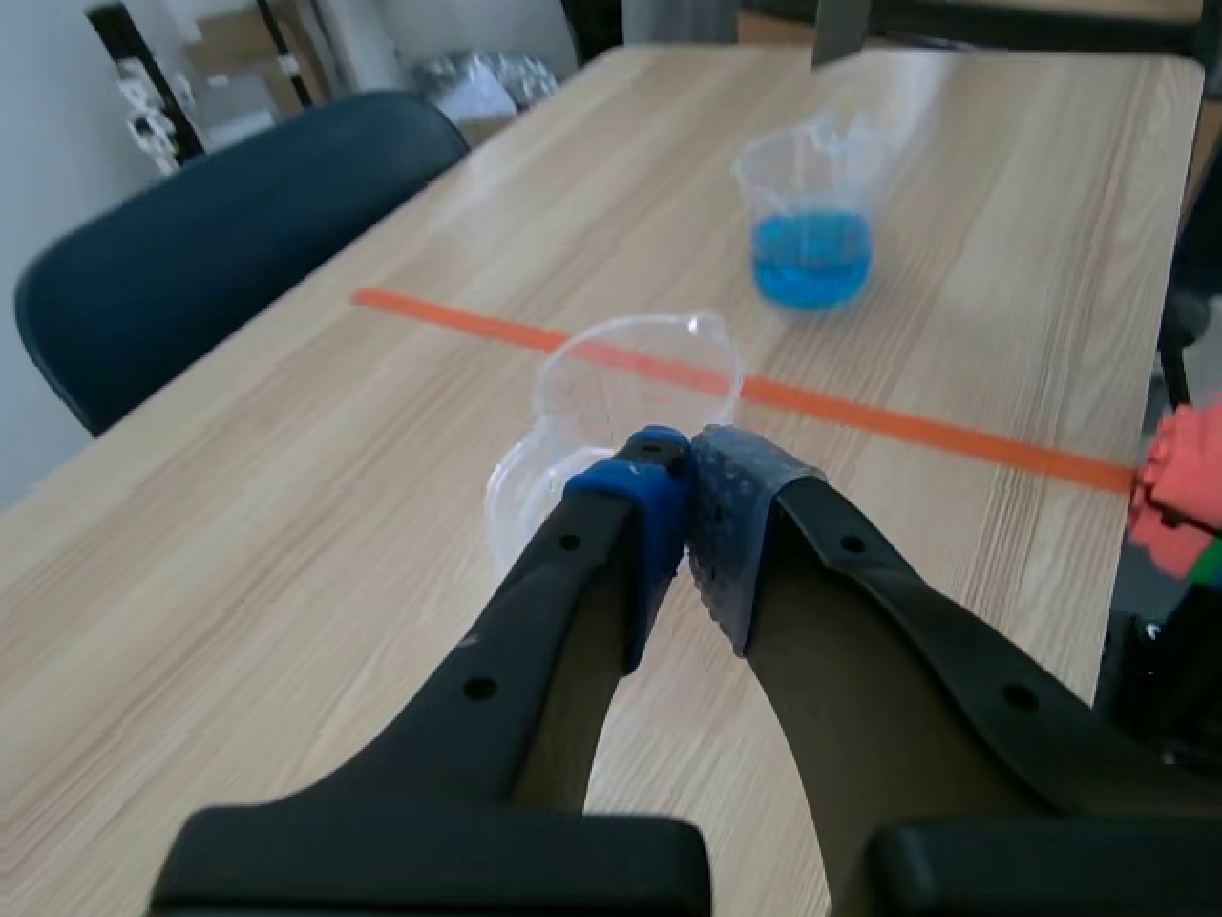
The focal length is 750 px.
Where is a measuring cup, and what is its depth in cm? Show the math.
Location: (808, 176)
Endpoints: (804, 124), (835, 305)
Size in pixels = sqrt((835 - 804)**2 + (305 - 124)**2) = 184 px
Physical size ~ 11.6 cm
Depth = focal length * physical size / size in pixels = 750 * 11.6 / 184 = 47.3 cm
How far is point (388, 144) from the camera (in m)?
0.715
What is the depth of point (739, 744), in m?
0.300
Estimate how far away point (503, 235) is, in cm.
62.3
